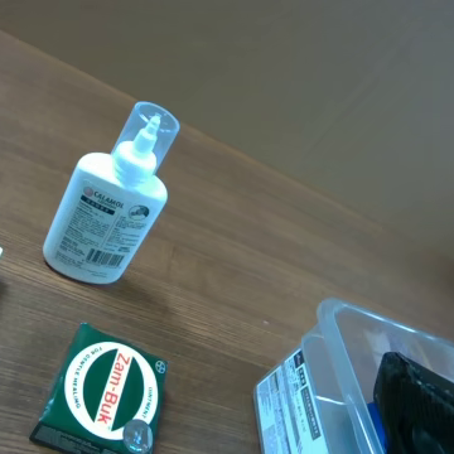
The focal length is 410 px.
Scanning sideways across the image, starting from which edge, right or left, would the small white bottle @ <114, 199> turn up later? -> right
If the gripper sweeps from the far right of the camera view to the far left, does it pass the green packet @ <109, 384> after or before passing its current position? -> after
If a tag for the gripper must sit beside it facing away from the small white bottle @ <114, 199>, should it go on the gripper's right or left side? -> right
